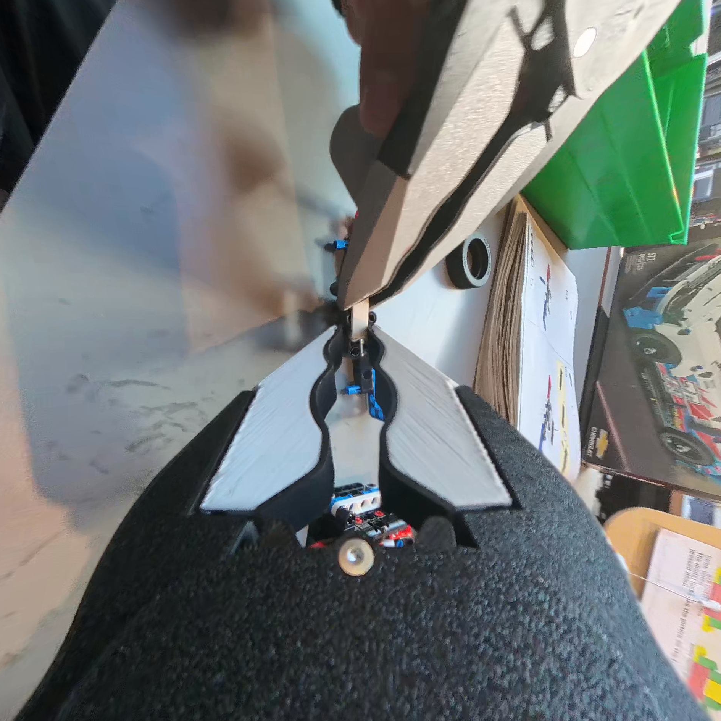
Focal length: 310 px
Compute the depth of point (210, 340) in camera coordinates.
A: 0.208 m
B: 0.131 m
Answer:
B: 0.131 m
Does point (585, 391) or point (15, 326) sit farther from the camera?
A: point (585, 391)
B: point (15, 326)
Answer:
A: point (585, 391)
depth check: point (424, 330) vs point (526, 492), which is farther
A: point (526, 492)
B: point (424, 330)
Answer:
B: point (424, 330)
Point (598, 354) farther than point (90, 42) by?
A: 0.669 m
B: 0.408 m
C: 1.096 m
D: 1.797 m
Answer:
B: 0.408 m
Estimate, in the real 3D scene, the distance from point (526, 492) to point (210, 340).
A: 0.124 m
B: 0.064 m
C: 0.240 m
D: 0.463 m
Answer:
A: 0.124 m
